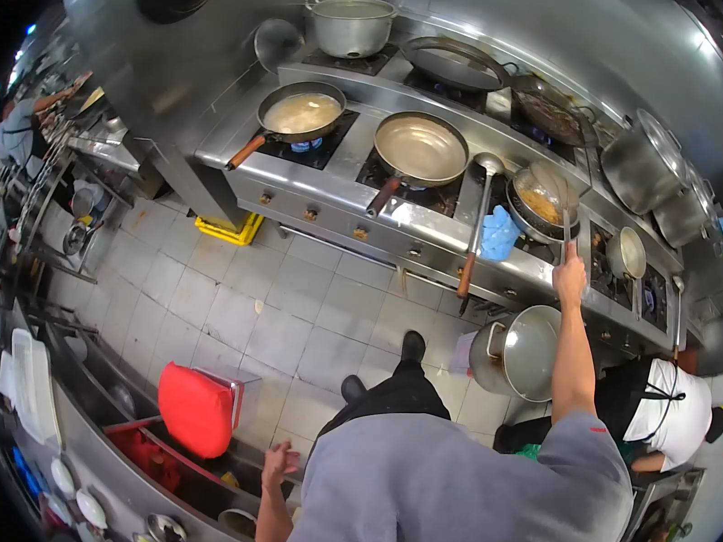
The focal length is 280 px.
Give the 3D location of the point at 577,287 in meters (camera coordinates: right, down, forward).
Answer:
(0.447, 0.033, 0.450)

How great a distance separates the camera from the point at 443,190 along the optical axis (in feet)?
2.57

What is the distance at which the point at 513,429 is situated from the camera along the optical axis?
3.885 ft

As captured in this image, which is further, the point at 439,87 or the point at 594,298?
the point at 439,87

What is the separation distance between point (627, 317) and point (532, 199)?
0.61m

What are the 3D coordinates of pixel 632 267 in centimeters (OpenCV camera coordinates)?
(105.5, -1.7, 70.3)

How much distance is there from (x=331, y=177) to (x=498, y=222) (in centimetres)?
50.0

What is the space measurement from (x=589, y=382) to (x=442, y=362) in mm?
1081

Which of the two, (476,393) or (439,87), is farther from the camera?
(476,393)

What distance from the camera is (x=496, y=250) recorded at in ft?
2.37

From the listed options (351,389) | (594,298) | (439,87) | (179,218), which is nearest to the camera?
(594,298)

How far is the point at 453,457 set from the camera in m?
0.27

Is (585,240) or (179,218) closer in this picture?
(585,240)

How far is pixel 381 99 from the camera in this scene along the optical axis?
0.85m

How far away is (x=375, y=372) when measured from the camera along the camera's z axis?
1.32m

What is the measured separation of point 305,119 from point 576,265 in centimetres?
84.5

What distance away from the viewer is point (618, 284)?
2.439 ft

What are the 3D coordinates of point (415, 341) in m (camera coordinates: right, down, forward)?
(0.272, 0.361, 1.381)

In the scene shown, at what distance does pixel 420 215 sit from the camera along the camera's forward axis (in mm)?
774

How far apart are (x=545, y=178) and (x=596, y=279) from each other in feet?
1.55

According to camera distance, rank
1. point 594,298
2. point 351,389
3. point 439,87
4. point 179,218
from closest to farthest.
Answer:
point 594,298 → point 439,87 → point 351,389 → point 179,218

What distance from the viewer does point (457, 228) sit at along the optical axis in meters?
0.75

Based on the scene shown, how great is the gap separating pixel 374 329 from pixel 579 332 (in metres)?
1.09
